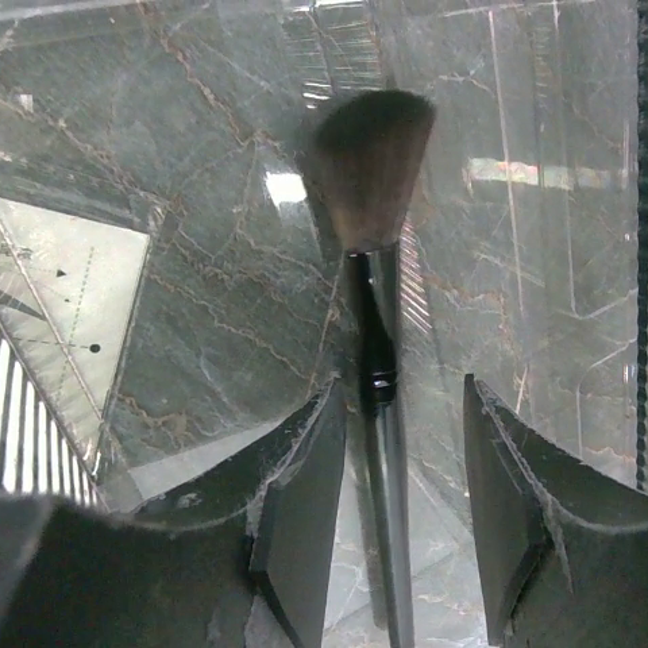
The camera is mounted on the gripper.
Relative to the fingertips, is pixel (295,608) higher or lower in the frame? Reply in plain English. In the frame, pixel (295,608) appears lower than the fingertips.
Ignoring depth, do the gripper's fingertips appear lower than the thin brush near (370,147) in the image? Yes.
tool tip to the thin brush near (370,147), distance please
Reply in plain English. Distance from the fingertips to the thin brush near (370,147): 6.0 cm.
